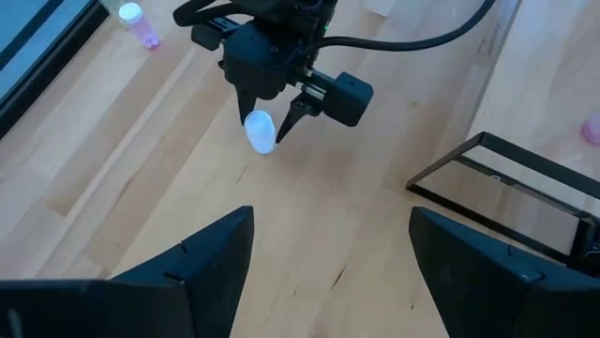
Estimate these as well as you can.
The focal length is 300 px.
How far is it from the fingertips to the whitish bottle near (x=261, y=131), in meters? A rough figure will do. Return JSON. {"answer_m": 0.26}
